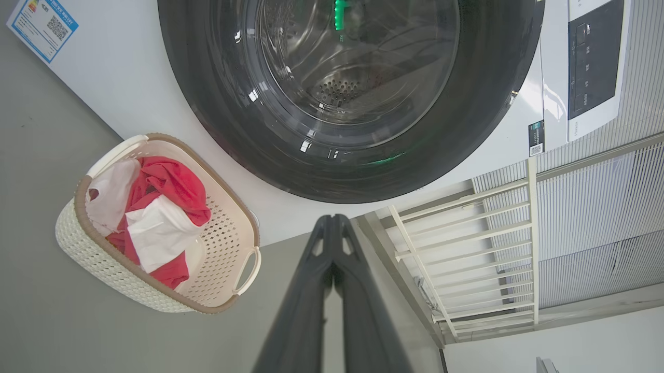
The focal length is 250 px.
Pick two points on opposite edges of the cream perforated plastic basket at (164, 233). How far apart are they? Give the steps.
Real span ≈ 24.2 cm
Opposite edges: (118, 290), (215, 173)
Span in pixels = √((215 − 118)² + (290 − 173)²) = 152 px
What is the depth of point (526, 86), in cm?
34.6
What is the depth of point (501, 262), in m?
1.692
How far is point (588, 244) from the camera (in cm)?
161.5
